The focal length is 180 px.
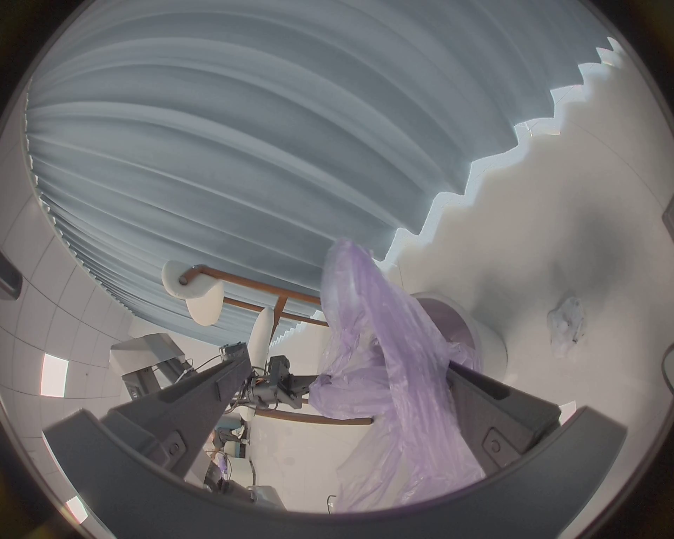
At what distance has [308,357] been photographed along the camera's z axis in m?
1.267

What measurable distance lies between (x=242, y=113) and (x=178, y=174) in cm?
33.3

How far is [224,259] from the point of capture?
812 mm

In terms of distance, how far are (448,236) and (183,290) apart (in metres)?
0.804

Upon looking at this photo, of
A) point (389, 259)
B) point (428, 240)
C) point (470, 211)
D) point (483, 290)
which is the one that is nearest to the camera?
point (483, 290)

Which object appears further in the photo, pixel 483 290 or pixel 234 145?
pixel 234 145

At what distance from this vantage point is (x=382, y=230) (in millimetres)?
705

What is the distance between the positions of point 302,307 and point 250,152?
92.0 cm

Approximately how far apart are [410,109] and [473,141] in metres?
0.230

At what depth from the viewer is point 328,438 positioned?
27.43 inches

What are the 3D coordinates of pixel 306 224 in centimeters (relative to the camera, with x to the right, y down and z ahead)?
(-10.7, -16.7, 64.7)

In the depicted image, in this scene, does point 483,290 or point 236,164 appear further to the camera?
point 236,164

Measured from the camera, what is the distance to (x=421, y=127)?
0.379 metres

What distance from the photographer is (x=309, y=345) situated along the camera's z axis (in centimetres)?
131.0

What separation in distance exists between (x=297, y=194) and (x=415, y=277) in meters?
0.507

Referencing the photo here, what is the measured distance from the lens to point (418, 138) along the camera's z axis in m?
0.405

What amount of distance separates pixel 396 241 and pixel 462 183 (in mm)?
361

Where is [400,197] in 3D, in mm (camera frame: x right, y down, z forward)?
(221, -251, 582)

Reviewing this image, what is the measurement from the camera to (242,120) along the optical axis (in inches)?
14.30

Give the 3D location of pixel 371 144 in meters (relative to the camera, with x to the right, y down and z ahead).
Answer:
(0.108, -0.380, 0.481)

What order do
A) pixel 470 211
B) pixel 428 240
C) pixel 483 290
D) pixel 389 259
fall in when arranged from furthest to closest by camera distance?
1. pixel 389 259
2. pixel 428 240
3. pixel 470 211
4. pixel 483 290

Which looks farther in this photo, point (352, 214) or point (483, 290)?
point (352, 214)

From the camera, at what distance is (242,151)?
0.499 m
